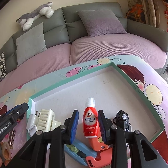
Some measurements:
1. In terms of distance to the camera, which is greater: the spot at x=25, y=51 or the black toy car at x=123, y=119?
The spot at x=25, y=51 lies farther out.
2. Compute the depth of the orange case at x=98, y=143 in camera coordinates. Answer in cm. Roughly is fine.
10 centimetres.
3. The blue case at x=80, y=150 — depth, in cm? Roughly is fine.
Looks like 11 centimetres.
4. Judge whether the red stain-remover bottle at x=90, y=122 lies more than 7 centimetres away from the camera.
yes
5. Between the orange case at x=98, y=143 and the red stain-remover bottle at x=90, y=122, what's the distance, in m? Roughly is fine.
Close to 0.05 metres.
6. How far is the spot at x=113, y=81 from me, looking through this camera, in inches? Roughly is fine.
Estimated at 8 inches.
